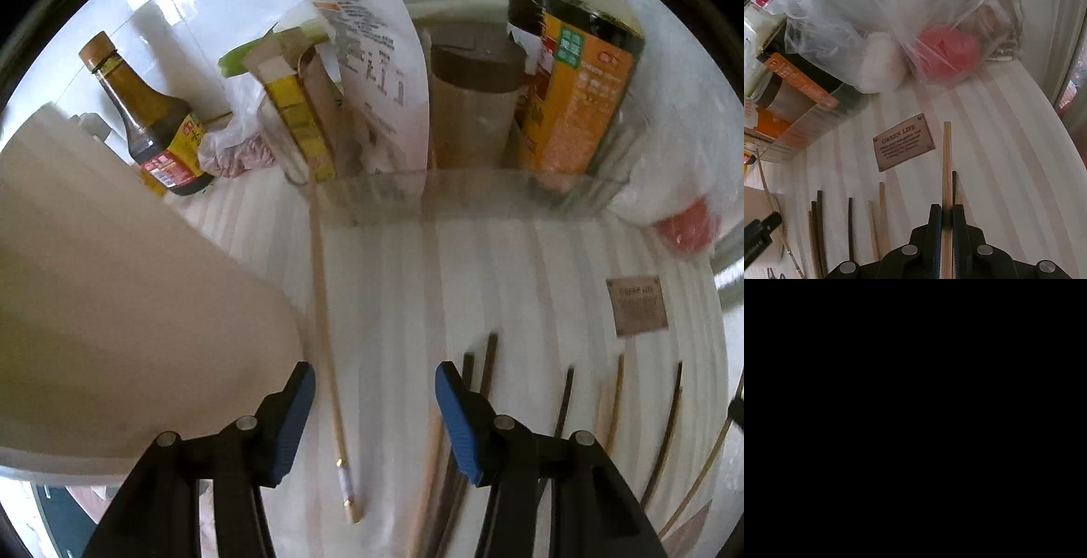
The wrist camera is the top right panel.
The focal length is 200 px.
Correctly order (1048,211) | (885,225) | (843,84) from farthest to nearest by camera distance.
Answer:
(843,84), (885,225), (1048,211)

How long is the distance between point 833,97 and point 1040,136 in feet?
0.839

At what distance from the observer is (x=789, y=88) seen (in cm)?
23.4

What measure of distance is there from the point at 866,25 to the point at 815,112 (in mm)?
152

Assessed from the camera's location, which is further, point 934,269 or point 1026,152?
point 1026,152

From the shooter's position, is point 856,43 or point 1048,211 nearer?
point 1048,211

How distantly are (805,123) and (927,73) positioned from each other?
0.641ft

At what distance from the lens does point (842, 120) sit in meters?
0.291

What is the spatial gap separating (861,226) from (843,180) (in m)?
0.068

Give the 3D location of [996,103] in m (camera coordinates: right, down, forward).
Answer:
(0.090, -0.041, 0.210)

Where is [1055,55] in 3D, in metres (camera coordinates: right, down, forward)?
(0.205, -0.136, 0.233)

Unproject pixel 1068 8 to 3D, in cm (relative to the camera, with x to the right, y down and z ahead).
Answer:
(17.5, -17.2, 15.3)

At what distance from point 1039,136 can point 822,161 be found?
0.291 metres

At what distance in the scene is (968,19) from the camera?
0.567 feet

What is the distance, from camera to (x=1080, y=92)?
24.7 centimetres

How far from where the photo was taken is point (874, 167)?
0.791ft

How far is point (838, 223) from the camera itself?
0.772 ft

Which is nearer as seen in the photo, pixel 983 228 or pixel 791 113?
pixel 983 228

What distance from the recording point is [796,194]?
0.945 feet

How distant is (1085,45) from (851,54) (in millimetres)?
295

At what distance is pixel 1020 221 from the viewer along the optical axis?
6.18 inches

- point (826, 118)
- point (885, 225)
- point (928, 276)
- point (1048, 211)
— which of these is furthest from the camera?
point (826, 118)

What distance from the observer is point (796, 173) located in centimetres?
30.3
